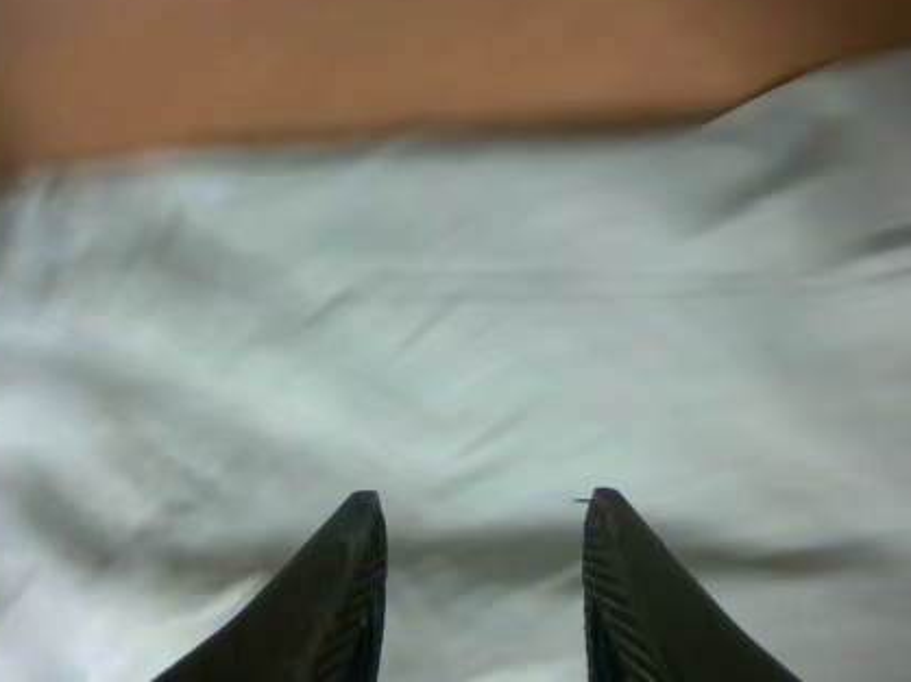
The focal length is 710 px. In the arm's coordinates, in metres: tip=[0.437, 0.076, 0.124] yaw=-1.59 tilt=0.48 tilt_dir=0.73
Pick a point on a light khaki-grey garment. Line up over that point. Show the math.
Light khaki-grey garment: at (689, 319)
Spot straight below the gripper: (629, 365)
Error right in the picture ~ 0.018 m
Error up in the picture ~ 0.015 m
Picture right, in the arm's axes = (cos(yaw), sin(yaw)) = (cos(-1.59), sin(-1.59)) = (-0.019, -1.000)
Picture up, in the arm's axes = (-sin(yaw), cos(yaw)) = (1.000, -0.019)
Move = error right * picture right + error up * picture up = 0.018 * (-0.019, -1.000) + 0.015 * (1.000, -0.019) = (0.015, -0.018) m
Goal = tip + move = (0.437, 0.076) + (0.015, -0.018) = (0.452, 0.058) m
Distance to move = sqrt(0.015**2 + (-0.018)**2) = 0.023 m
Lined up before the move (within 0.02 m)? 0.023 >= 0.02, so no
